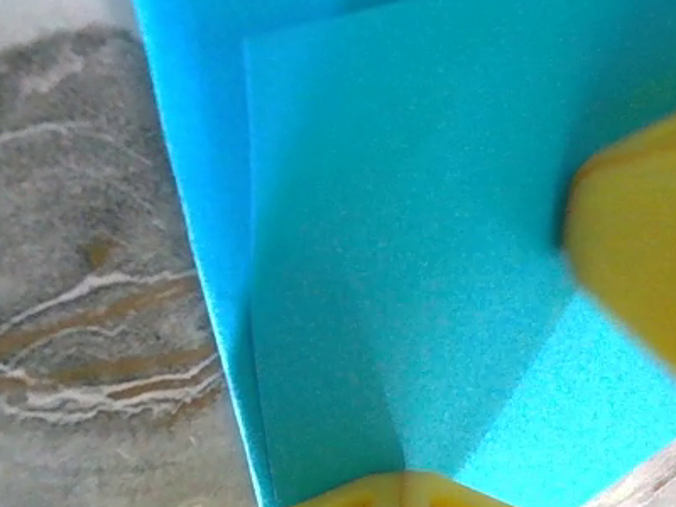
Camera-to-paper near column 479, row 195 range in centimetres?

7.7 cm

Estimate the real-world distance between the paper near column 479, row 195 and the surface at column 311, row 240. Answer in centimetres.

2.2 cm

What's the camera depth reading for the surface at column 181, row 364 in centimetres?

6.8 cm

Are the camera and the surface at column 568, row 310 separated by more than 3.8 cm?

Yep

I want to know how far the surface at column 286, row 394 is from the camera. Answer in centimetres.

7.4 cm

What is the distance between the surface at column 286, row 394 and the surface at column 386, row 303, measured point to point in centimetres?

1.5 cm

